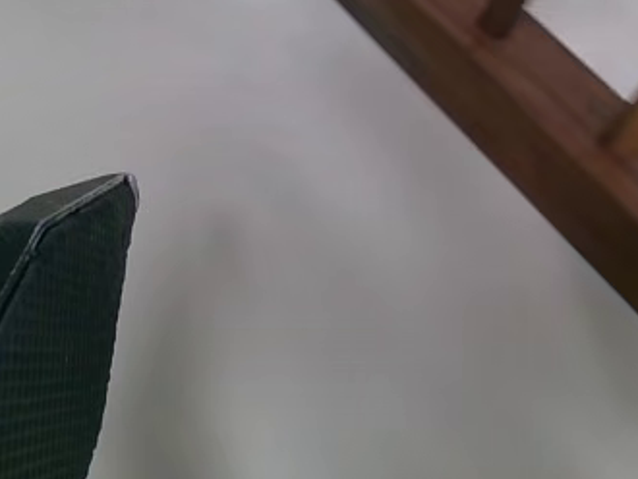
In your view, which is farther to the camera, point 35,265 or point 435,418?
point 435,418

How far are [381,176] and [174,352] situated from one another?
58mm

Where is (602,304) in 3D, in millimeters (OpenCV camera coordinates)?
(57, 13, 155)

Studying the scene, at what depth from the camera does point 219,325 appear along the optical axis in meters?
0.132

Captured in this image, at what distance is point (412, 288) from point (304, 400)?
0.031 m

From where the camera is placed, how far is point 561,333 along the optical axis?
148mm

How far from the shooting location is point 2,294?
6.8cm

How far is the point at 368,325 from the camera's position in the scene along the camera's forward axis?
0.458 feet

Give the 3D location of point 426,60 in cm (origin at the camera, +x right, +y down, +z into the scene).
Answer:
(2.5, -4.1, 17.2)

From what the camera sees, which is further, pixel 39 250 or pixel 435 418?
pixel 435 418

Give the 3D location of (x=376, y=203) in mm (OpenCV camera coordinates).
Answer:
(12, -8, 156)

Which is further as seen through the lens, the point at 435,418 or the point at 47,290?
the point at 435,418

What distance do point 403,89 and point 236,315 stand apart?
0.235 ft

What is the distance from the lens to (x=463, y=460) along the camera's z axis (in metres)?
0.129

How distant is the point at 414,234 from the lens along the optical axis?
15.4 cm

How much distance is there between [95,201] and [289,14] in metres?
0.104

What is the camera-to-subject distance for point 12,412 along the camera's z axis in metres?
0.068

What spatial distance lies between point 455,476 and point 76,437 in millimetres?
68

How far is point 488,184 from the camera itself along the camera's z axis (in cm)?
16.5

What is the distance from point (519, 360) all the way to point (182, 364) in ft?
0.199

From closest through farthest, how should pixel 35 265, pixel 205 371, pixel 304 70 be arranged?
pixel 35 265
pixel 205 371
pixel 304 70

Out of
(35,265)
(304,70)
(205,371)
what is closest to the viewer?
(35,265)

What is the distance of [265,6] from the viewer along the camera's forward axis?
0.178 meters
